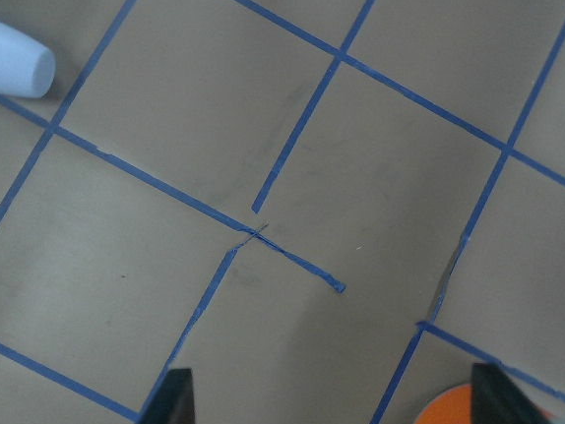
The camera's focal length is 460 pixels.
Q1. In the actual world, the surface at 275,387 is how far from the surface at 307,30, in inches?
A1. 17

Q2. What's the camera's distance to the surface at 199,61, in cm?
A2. 54

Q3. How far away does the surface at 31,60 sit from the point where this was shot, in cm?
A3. 47

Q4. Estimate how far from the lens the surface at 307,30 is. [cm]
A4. 55

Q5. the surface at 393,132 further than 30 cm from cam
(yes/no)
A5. Yes

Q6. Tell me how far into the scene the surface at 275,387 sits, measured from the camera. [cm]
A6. 52

